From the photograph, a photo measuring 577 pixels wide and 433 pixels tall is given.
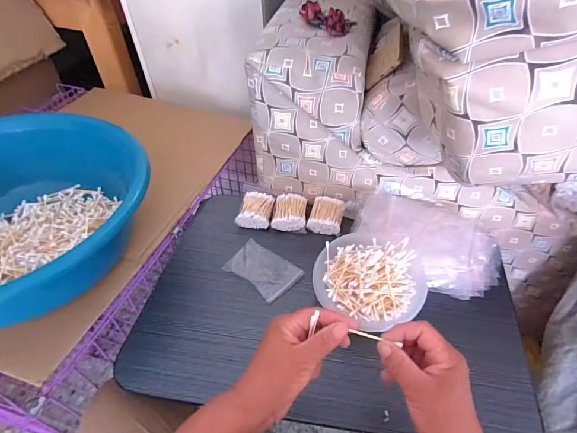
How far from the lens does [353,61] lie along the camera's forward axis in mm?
530

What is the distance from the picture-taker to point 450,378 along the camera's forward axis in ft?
1.041

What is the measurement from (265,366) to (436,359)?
6.40 inches

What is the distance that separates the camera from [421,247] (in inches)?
22.97

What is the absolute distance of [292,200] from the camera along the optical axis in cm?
69.3

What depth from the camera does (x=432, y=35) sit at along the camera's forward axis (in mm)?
350

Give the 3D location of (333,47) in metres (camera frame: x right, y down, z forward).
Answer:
(0.071, -0.260, 0.543)

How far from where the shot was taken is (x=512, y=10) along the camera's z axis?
11.66 inches

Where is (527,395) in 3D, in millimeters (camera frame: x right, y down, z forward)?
(337, 253, 473)

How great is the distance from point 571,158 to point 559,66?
12.1 centimetres

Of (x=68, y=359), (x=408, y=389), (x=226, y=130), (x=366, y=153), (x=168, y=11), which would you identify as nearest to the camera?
(x=408, y=389)

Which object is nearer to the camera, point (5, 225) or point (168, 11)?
point (5, 225)

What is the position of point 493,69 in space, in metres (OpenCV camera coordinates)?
(0.207, -0.149, 0.340)

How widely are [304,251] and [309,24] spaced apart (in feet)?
1.266

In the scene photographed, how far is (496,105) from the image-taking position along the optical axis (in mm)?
359

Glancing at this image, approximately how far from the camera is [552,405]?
0.609 meters

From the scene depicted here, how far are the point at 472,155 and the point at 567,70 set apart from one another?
0.123 meters

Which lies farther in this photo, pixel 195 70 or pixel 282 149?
pixel 195 70

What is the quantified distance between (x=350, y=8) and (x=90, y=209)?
1.984 ft

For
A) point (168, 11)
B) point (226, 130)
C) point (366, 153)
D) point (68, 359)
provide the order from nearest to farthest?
point (68, 359) → point (366, 153) → point (168, 11) → point (226, 130)

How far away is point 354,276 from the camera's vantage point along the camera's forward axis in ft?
1.742

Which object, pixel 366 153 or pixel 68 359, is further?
pixel 366 153

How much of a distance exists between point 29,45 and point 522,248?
1218mm
